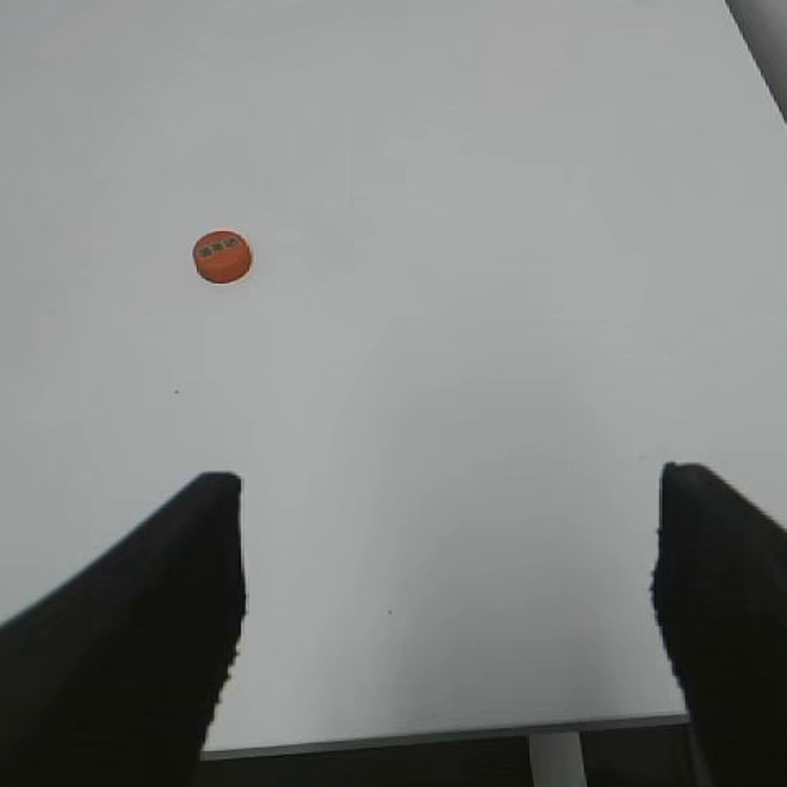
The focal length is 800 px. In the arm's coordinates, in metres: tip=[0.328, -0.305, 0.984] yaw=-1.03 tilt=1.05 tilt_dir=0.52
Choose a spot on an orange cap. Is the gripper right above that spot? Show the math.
Orange cap: at (220, 253)
Spot straight below the gripper: (422, 779)
Gap right in the picture ≈ -0.111 m
Gap up in the picture ≈ 0.251 m
Picture right, in the arm's axes = (cos(yaw), sin(yaw)) = (cos(-1.03), sin(-1.03)) = (0.515, -0.857)
Picture up, in the arm's axes = (-sin(yaw), cos(yaw)) = (0.857, 0.515)
Move = gap right * picture right + gap up * picture up = -0.111 * (0.515, -0.857) + 0.251 * (0.857, 0.515) = (0.158, 0.224) m
Target = tip + move = (0.328, -0.305) + (0.158, 0.224) = (0.486, -0.081) m
Length of the move = sqrt(0.158^2 + 0.224^2) = 0.274 m
Lined up (within 0.02 m)? 0.274 >= 0.02, so no
